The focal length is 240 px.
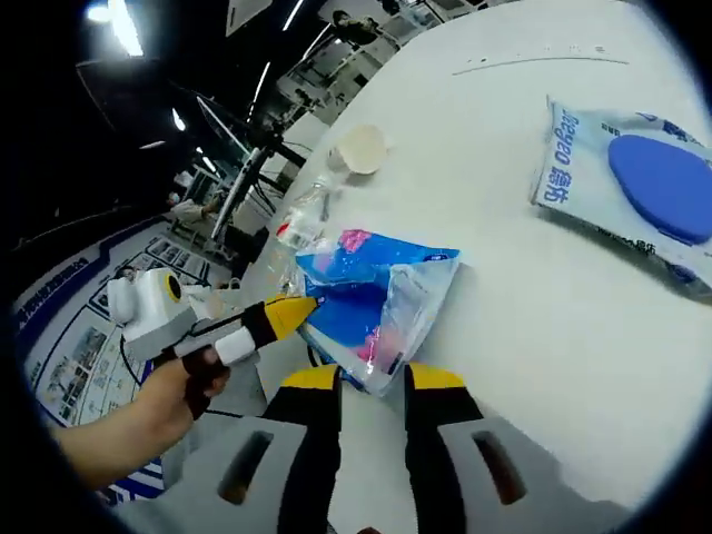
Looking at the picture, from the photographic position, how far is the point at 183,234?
11.481ft

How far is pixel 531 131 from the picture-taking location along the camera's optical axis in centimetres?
14.2

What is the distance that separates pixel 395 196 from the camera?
0.243 metres

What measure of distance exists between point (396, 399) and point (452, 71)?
45.3 cm

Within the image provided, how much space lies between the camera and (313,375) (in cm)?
9.4

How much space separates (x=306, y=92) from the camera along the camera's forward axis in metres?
3.974

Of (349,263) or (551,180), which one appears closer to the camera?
(551,180)

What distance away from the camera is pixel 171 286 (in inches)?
5.67

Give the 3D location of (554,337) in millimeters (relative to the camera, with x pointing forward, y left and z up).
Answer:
(89, -98, -40)

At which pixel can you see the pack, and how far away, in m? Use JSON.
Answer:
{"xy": [373, 298], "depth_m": 0.158}

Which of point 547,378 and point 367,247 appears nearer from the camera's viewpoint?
point 547,378

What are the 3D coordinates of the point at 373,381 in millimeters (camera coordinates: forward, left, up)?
(123, -3, -70)

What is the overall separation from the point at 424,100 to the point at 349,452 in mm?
443

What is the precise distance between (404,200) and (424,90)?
25.1 cm

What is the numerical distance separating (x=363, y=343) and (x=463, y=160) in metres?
0.177

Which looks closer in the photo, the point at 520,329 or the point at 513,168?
the point at 520,329

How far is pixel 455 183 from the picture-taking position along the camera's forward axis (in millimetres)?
187

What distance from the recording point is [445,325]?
0.143m
